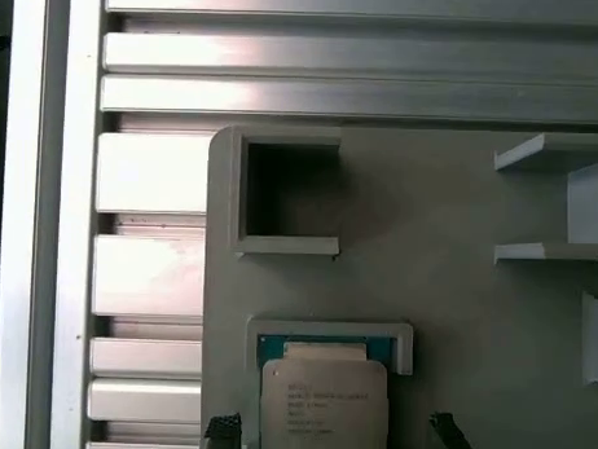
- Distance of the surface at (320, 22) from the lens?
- 20.4 centimeters
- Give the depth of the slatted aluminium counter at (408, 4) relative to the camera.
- 20.2 centimeters
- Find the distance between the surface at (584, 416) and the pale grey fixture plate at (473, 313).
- 5.6 centimeters
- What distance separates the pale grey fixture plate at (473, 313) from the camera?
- 18.9 centimeters
